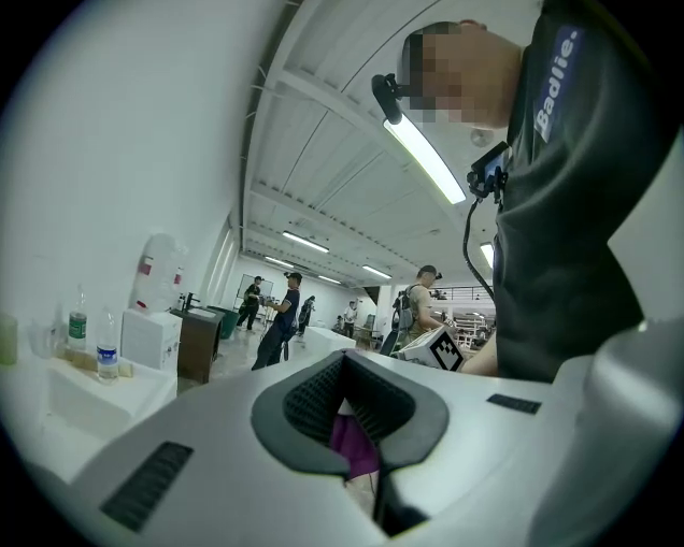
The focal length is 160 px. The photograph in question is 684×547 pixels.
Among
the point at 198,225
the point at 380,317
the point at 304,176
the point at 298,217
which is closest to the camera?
the point at 198,225

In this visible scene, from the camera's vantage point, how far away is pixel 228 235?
3872 millimetres

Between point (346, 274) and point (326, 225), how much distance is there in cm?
263.4

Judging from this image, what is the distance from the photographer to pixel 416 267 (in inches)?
191.77

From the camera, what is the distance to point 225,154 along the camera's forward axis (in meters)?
1.212

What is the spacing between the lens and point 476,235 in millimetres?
2536

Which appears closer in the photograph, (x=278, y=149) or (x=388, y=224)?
(x=278, y=149)

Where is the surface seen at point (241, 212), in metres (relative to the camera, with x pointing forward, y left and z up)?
(3.370, 2.395, 1.466)

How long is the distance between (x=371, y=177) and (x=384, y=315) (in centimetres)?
440.3

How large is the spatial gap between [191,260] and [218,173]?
3.304ft

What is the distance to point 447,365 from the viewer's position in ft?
0.568

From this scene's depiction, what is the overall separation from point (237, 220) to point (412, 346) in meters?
4.495

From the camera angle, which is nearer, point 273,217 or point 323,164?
point 323,164

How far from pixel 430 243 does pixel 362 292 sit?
307.2cm

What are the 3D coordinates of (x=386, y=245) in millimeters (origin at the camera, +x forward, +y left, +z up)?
(4022, -1139, 717)

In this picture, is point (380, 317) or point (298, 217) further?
point (380, 317)

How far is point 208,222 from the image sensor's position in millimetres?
1605

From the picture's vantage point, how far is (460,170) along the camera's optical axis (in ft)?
4.947

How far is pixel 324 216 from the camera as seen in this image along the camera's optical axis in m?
3.249

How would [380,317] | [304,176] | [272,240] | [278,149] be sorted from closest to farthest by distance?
[278,149] → [304,176] → [272,240] → [380,317]

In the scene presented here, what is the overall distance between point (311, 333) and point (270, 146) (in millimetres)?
4176

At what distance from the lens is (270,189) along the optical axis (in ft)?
8.636

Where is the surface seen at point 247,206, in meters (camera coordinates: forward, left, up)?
(2.972, 1.965, 1.398)
